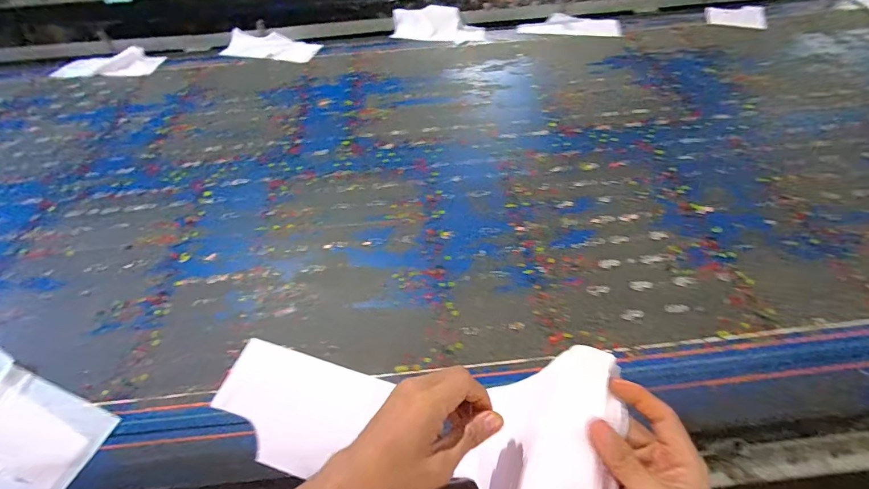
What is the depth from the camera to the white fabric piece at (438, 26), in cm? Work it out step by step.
Edge pixels: (393, 21), (484, 29)
Physical size across the line of sight ≈ 30.7 cm
Size in pixels = √((484 − 393)² + (29 − 21)²) = 91 px
Focal length ≈ 370 px
Depth = focal length × physical size ÷ size in pixels = 370 × 30.7 ÷ 91 = 124.8 cm
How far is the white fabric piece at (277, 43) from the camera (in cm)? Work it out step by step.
Edge pixels: (229, 42), (319, 50)
Physical size across the line of sight ≈ 30.9 cm
Size in pixels = √((319 − 229)² + (50 − 42)²) = 90 px
Depth = focal length × physical size ÷ size in pixels = 370 × 30.9 ÷ 90 = 127.0 cm
